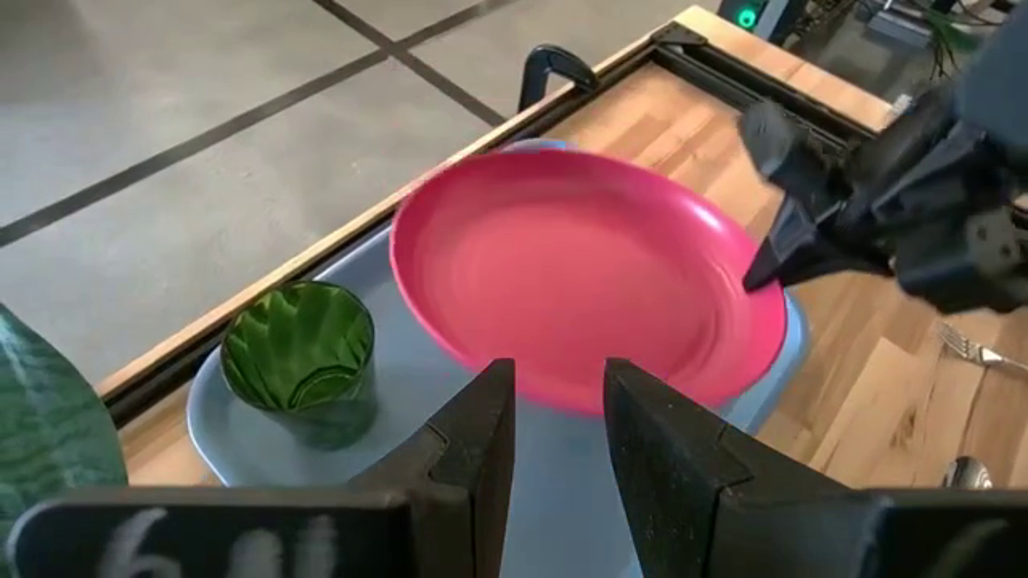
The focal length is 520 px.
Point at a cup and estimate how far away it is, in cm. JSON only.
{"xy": [297, 345], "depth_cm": 36.3}
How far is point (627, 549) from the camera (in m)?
0.372
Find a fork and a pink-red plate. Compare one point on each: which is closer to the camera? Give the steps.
Fork: pixel (972, 352), depth ~ 50.2 cm
Pink-red plate: pixel (569, 264), depth ~ 36.0 cm
Comparison: 36.0 < 50.2
Closer: pink-red plate
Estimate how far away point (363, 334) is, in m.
0.335
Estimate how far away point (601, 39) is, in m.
2.401
